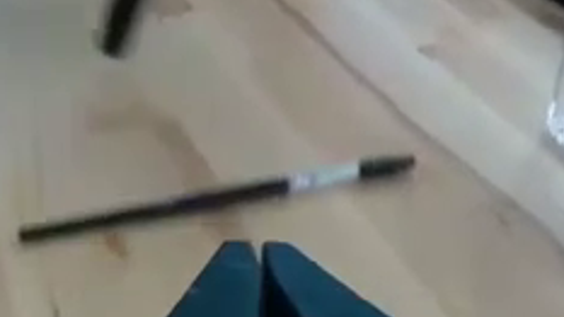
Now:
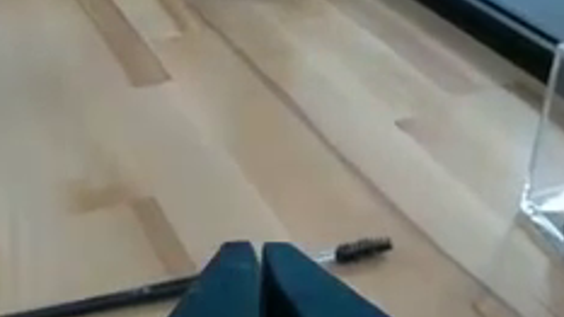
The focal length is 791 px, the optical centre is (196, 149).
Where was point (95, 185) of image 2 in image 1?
[118, 107]
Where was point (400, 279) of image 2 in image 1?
[424, 192]
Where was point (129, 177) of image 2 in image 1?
[151, 100]
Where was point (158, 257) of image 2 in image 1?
[182, 172]
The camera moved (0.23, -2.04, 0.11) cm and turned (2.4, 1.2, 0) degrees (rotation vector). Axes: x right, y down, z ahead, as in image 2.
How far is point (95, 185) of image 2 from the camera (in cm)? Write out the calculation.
Same point in image 1: (118, 107)
Lens distortion: small
Without the rotation = (118, 107) rotated by (-2.4, -1.2, 0) degrees = (101, 140)
Shift in y = 140 - 185 = -45 px
Pixels from centre = 140 - 149 = -9 px
Depth = (focal length × move down - pixels from centre × move ahead) / shift = (791 × (-2.04) - (-9) × 0.11) / (-45) = (-1613.64 - (-0.99)) / (-45) = -1612.65 / (-45) = 35.8 cm
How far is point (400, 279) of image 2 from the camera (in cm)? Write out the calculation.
Same point in image 1: (424, 192)
Lens distortion: small
Without the rotation = (424, 192) rotated by (-2.4, -1.2, 0) degrees = (407, 225)
Shift in y = 225 - 279 = -54 px
Pixels from centre = 225 - 149 = 76 px
Depth = (focal length × move down - pixels from centre × move ahead) / shift = (791 × (-2.04) - 76 × 0.11) / (-54) = (-1613.64 - 8.36) / (-54) = -1622 / (-54) = 30.0 cm
